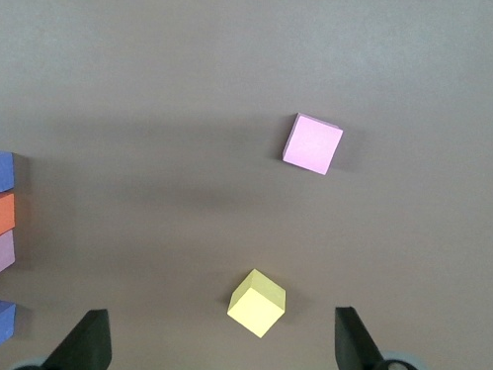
1. If the image were displayed upside down on a monitor, which of the pink block @ (x=312, y=143) or the yellow cube @ (x=258, y=303) would a viewer see further down the screen?
the pink block
2. Ranked by vertical place in the image, with rank 1 nearest the top edge, which of the pink block @ (x=312, y=143) or the yellow cube @ (x=258, y=303) has the higher-numbered rank?
the yellow cube
